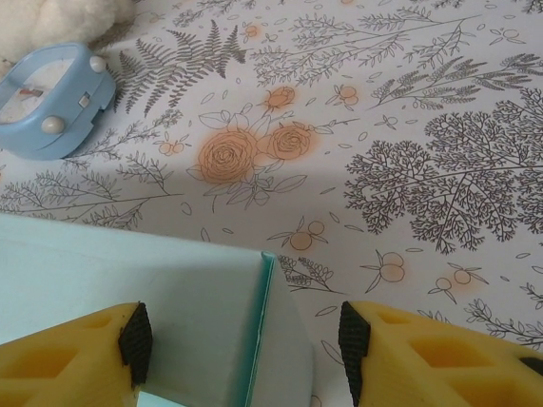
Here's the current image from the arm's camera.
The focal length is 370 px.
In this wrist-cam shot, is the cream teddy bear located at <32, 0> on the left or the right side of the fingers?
Left
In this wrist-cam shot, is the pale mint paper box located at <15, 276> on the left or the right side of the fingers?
Left
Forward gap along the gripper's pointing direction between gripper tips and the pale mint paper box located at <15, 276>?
About 2.4 centimeters
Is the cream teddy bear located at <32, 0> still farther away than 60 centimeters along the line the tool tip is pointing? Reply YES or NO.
NO
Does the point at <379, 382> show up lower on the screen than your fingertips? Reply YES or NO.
YES
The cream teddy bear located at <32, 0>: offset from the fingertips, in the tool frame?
Left: 16.7 centimeters, then up: 7.7 centimeters, then forward: 26.0 centimeters
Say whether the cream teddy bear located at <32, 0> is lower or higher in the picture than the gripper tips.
Higher
